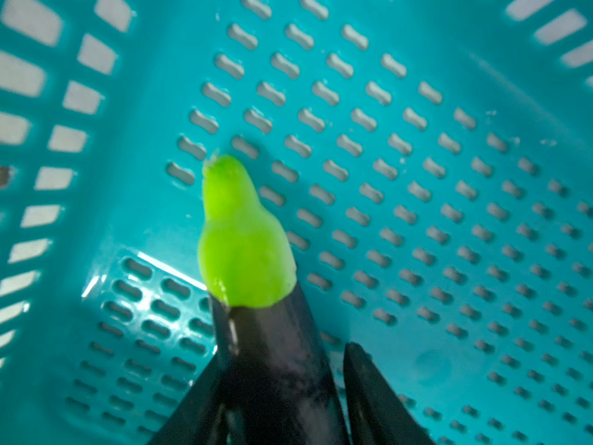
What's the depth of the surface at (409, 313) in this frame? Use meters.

0.103m

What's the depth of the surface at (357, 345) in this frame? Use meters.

0.092m

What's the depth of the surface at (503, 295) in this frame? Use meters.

0.105m

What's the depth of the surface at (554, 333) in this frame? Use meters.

0.112m

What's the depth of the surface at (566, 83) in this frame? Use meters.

0.076m

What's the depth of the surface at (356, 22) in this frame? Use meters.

0.078m

